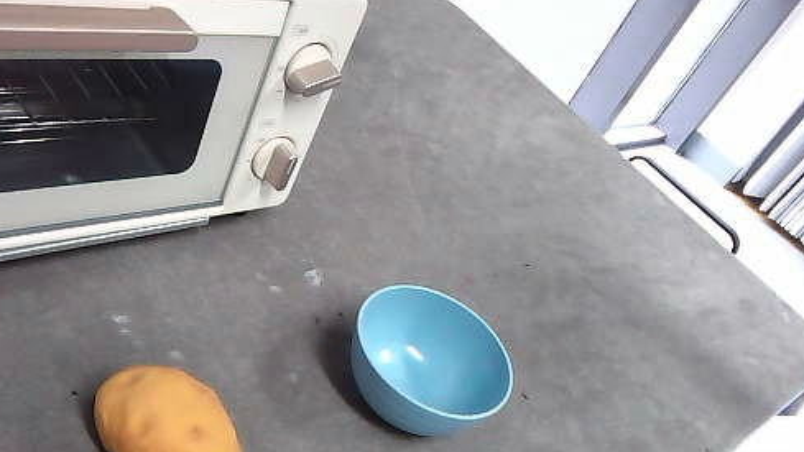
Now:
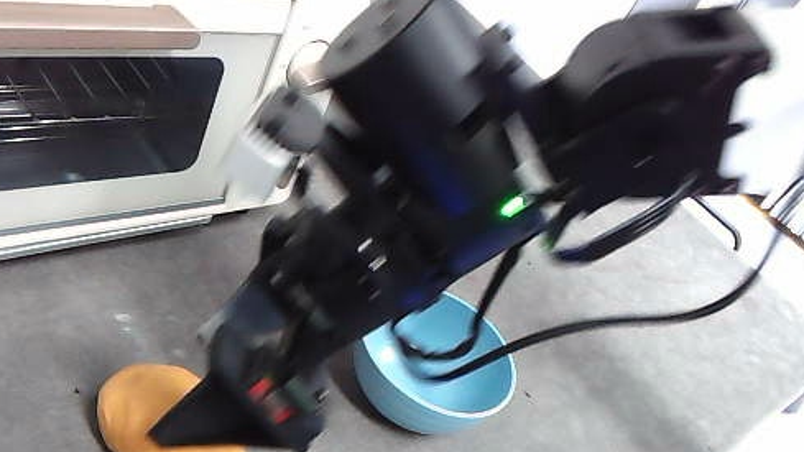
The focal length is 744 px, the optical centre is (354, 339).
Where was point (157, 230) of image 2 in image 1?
[155, 232]
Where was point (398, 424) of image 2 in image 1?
[396, 426]
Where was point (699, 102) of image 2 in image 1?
moved
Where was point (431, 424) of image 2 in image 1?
[429, 426]
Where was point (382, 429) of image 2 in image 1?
[380, 431]
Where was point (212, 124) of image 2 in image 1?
[210, 125]
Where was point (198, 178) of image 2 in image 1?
[196, 179]
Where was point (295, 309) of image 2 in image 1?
moved
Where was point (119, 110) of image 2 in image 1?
[117, 112]
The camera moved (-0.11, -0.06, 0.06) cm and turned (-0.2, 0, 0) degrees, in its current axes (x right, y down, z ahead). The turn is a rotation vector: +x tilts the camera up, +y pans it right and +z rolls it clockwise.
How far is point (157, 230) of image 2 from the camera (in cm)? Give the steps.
In image 1: (155, 232)
Lens distortion: small
With the camera's turn undone = (155, 232) rotated by (0.2, 0, 0) degrees = (155, 229)
Shift in x = 155 − 157 = -2 px, too small to triangulate
Estimated depth ≈ 56.2 cm
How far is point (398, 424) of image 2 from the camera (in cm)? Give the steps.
In image 1: (396, 426)
Lens distortion: small
With the camera's turn undone = (396, 426) rotated by (0.2, 0, 0) degrees = (396, 423)
Shift in x = 396 − 398 = -2 px, too small to triangulate
Estimated depth ≈ 51.1 cm
